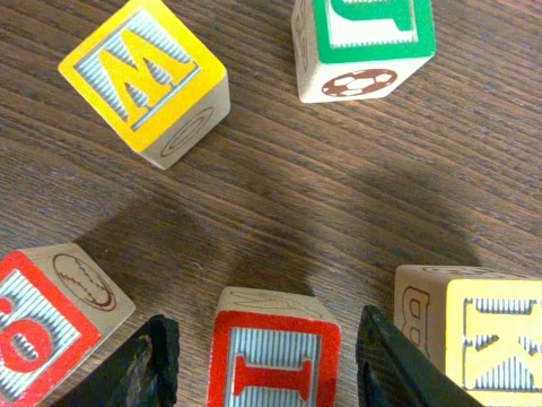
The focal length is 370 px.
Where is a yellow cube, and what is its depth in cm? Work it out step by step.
Position in the image: (142, 69)
Edge pixels: (108, 121), (197, 38)
Size in the image = sqrt((197 - 108)^2 + (121 - 38)^2) = 122 px
Actual size: about 3.0 cm
Distance = focal length * actual size / size in the image = 370 * 3.0 / 122 = 9.1 cm
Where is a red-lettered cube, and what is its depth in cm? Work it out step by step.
Position in the image: (278, 334)
Edge pixels: (212, 345), (338, 357)
Size in the image = sqrt((338 - 212)^2 + (357 - 345)^2) = 127 px
Actual size: about 3.0 cm
Distance = focal length * actual size / size in the image = 370 * 3.0 / 127 = 8.7 cm
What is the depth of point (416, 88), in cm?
12.3
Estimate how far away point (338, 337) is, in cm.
8.7
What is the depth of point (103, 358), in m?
0.115
